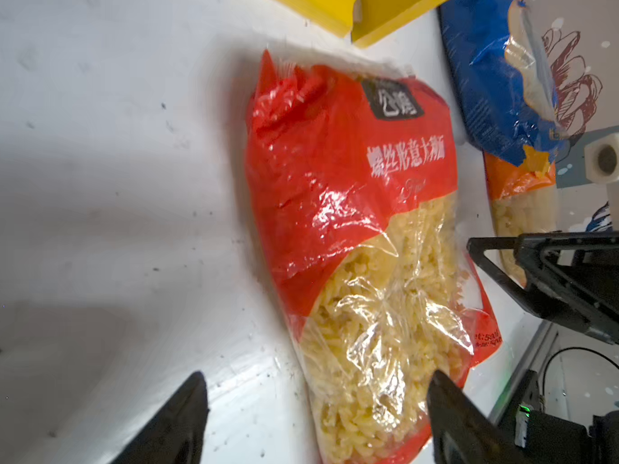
Between the surface at (124, 199) and the surface at (323, 72), the object deeper in the scene is the surface at (323, 72).
From the camera's viewpoint, the closer of the surface at (597, 352) and the surface at (435, 232) is the surface at (435, 232).
The surface at (368, 61) appears at a camera distance of 8.6 inches.
Measured from the camera, the surface at (278, 185) is 4.7 inches away.
The surface at (435, 232) lies at a distance from the surface at (84, 175) of about 7.0 inches.
